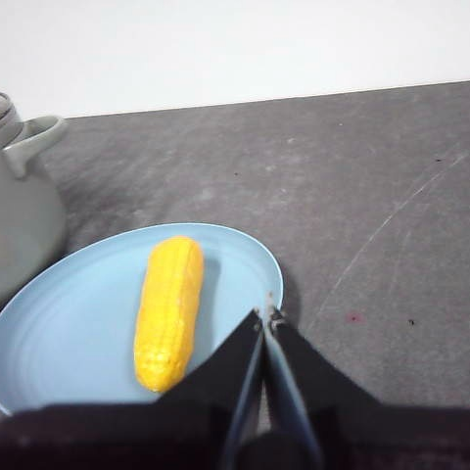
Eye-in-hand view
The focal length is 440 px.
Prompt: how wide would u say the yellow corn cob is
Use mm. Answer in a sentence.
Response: Width-wise, the yellow corn cob comes in at 36 millimetres.

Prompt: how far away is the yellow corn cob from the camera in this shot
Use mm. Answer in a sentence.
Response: The z-distance from the camera to the yellow corn cob is 259 millimetres.

